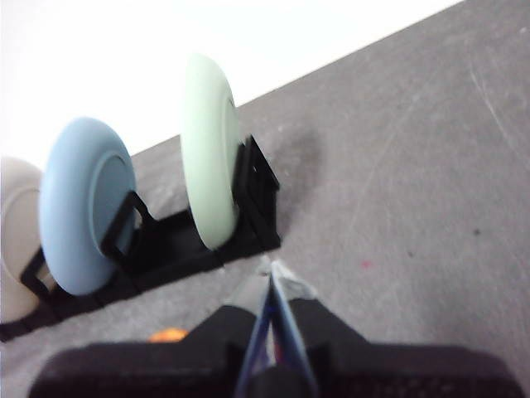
Give me the fingertip distance to the blue plate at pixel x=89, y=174. Use centimeters. Use a full sentence. The Euclidean distance from the gripper fingertips to the blue plate is 30.2 centimeters.
